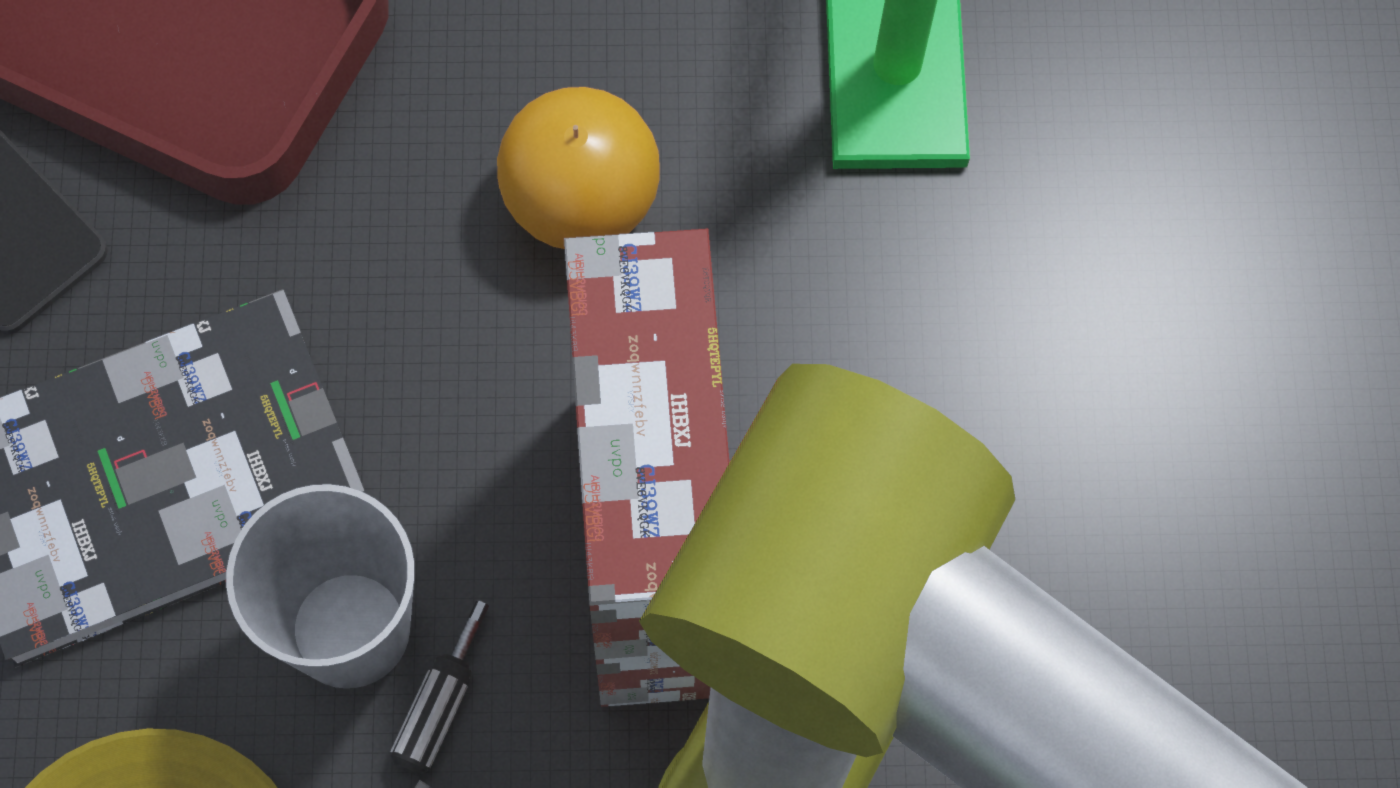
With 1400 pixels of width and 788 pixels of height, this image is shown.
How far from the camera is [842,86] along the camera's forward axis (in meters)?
1.236

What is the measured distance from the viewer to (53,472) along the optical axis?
1.154 meters

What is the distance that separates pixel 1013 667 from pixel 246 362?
2.119 feet

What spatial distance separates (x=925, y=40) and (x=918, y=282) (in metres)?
0.126

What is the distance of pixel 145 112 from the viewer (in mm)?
1237

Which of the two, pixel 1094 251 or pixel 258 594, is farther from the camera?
pixel 1094 251

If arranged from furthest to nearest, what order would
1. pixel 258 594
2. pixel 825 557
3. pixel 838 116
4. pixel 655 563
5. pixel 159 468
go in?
1. pixel 838 116
2. pixel 159 468
3. pixel 258 594
4. pixel 655 563
5. pixel 825 557

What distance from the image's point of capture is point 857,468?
61.8 cm

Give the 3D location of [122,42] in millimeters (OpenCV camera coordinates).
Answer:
(-312, -190, 1250)

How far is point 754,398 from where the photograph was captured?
119.3 centimetres

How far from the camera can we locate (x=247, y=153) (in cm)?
123.0

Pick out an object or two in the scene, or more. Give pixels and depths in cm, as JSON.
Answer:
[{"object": "screwdriver", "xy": [436, 702], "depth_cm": 111.7}, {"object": "box", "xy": [642, 436], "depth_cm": 96.6}]

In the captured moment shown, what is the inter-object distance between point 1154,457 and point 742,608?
2.036 feet

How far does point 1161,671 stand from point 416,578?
1.225ft

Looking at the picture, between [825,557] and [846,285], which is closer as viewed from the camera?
[825,557]

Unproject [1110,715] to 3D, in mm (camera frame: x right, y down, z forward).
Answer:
(109, 86, 618)

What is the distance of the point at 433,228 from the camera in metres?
1.221

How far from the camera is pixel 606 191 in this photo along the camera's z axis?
45.52 inches
